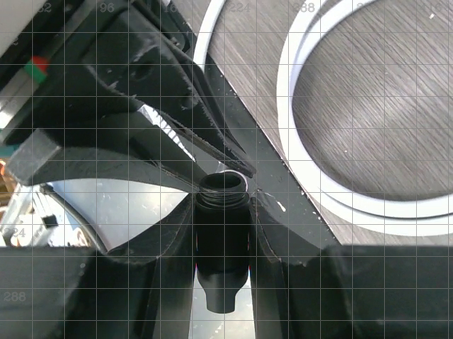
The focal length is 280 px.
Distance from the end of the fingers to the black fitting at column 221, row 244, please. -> about 3.3 cm
